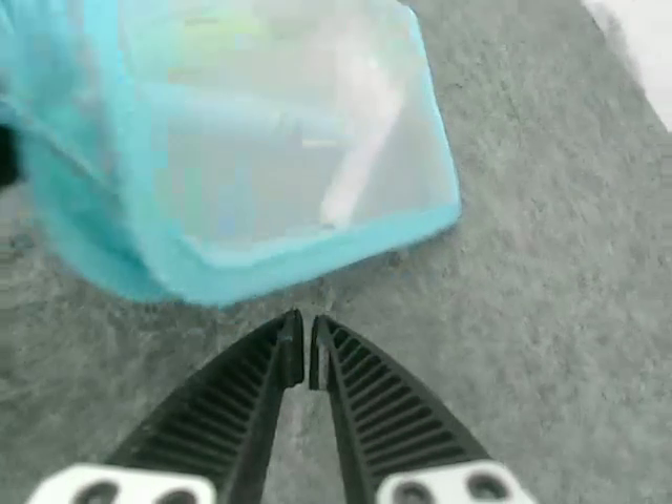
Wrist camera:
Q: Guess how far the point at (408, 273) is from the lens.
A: It's roughly 24.8 cm from the lens.
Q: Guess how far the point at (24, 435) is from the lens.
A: It's roughly 18.3 cm from the lens.
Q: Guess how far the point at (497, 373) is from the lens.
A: It's roughly 24.9 cm from the lens.
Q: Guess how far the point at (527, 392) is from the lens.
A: It's roughly 25.1 cm from the lens.
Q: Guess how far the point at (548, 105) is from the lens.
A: It's roughly 30.7 cm from the lens.
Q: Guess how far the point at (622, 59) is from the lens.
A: It's roughly 33.7 cm from the lens.
